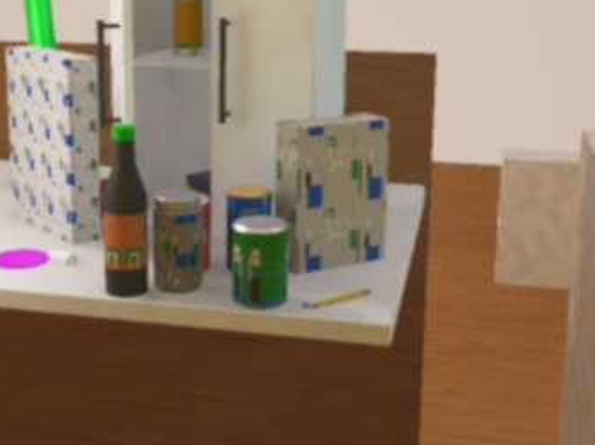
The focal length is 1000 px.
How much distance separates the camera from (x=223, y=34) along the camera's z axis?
1491mm

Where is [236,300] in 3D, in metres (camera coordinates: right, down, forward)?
(-0.081, 0.103, 1.331)

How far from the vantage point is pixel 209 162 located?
1840 mm

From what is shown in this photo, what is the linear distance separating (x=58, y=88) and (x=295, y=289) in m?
0.491

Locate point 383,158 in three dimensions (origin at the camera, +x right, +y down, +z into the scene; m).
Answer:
(0.128, -0.095, 1.496)

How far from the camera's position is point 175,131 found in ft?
6.043

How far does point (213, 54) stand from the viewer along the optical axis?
153.9cm

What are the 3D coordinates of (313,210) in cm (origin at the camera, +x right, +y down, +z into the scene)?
(2.3, -1.7, 145.0)

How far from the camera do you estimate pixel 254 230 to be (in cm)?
129.1

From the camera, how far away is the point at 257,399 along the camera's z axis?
219.3 cm

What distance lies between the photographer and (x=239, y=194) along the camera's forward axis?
1.421m

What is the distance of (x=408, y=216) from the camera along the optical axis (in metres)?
1.780

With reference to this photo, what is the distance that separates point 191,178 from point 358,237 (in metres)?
0.350

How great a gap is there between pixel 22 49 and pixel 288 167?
52.5 centimetres

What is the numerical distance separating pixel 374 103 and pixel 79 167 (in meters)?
0.668

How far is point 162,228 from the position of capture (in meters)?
1.346
